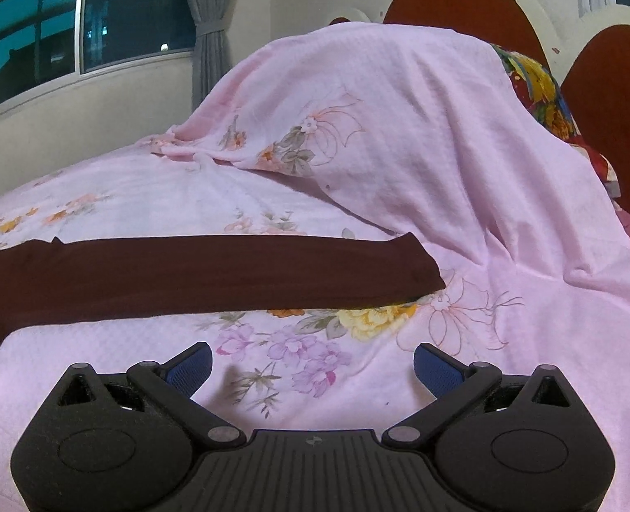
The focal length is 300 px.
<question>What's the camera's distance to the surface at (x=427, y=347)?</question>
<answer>5 inches</answer>
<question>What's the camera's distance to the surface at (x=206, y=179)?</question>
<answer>18 inches</answer>
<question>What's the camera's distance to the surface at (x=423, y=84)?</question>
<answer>10 inches</answer>
